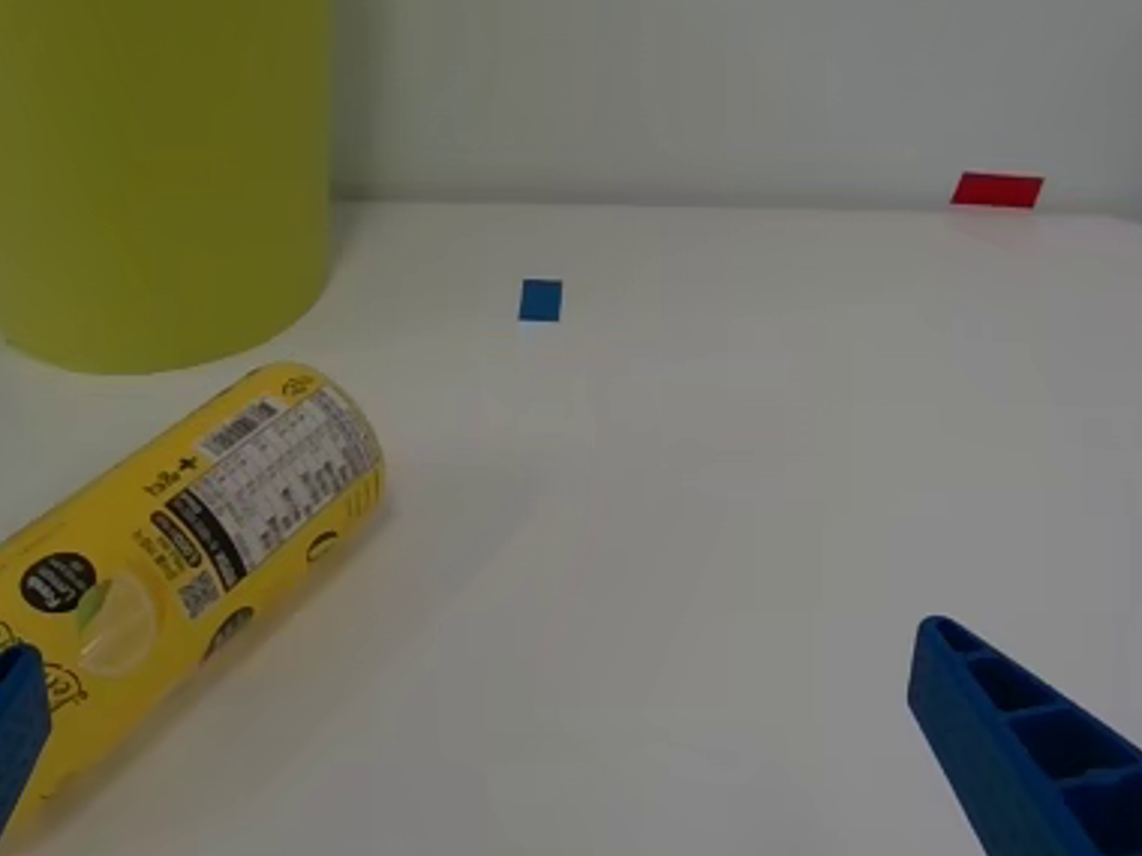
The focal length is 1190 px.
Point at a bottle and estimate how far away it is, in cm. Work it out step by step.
Position in the image: (127, 566)
Edge pixels: (42, 517), (173, 685)
Apparent span = √((173 - 42)² + (685 - 517)²) = 213 px
Physical span ≈ 6.0 cm
Depth = focal length × physical span / apparent span = 1190 × 6.0 / 213 = 33.5 cm
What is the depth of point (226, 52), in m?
0.445
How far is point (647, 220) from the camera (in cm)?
63.5
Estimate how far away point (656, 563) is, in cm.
40.9
